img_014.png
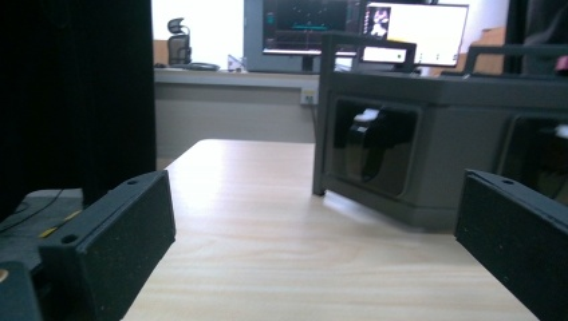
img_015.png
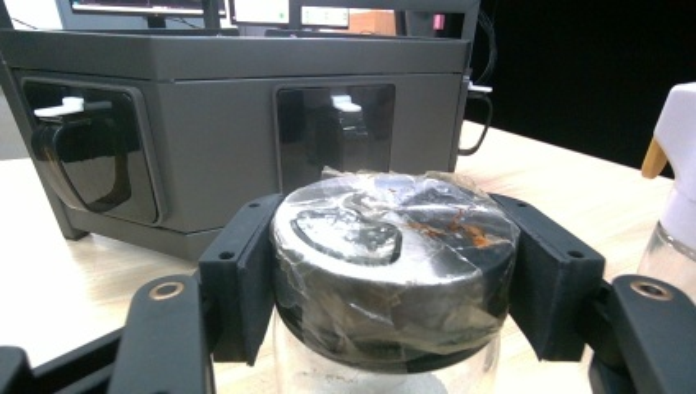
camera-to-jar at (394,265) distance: 0.07 m
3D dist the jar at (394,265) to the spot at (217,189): 0.19 m
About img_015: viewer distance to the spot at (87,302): 0.22 m
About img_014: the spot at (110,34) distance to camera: 1.22 m
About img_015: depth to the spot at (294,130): 0.25 m
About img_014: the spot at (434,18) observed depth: 1.71 m
